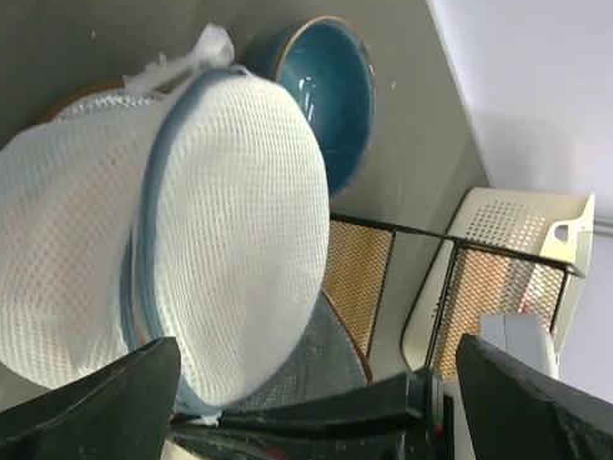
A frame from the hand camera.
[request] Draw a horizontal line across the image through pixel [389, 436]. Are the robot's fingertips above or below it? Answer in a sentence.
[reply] The robot's fingertips appear above pixel [389, 436] in the image.
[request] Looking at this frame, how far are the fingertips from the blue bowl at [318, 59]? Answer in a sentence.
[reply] The blue bowl at [318, 59] sits 328 mm from the gripper's fingertips.
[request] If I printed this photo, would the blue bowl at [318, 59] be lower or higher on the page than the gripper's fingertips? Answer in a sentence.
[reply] The blue bowl at [318, 59] is higher in the photo.
